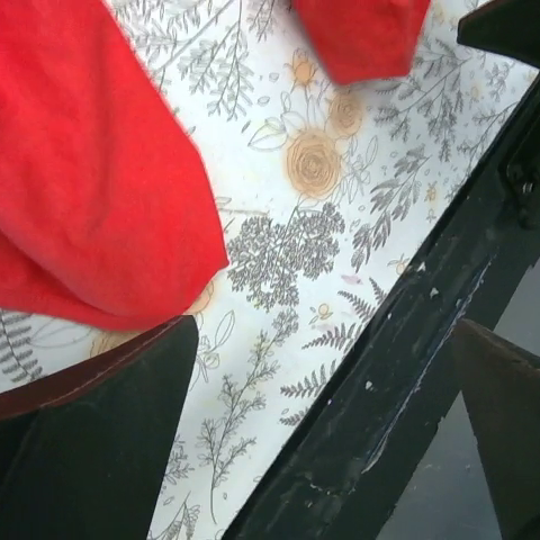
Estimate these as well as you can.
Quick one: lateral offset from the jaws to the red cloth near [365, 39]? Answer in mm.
right 21 mm
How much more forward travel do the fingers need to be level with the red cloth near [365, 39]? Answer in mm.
170 mm
